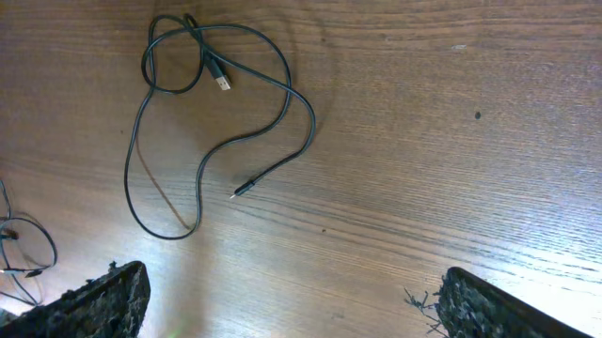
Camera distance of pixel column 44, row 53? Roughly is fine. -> 14 inches.
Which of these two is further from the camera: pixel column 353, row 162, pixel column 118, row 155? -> It would be pixel column 118, row 155.
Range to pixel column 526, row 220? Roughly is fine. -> 9 inches from the camera.
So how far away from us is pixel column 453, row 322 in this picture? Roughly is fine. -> Approximately 3 inches.
